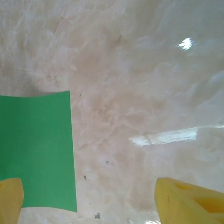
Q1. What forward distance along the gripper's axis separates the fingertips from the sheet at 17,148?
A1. 7.2 in.

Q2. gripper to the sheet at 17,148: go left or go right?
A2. Left.

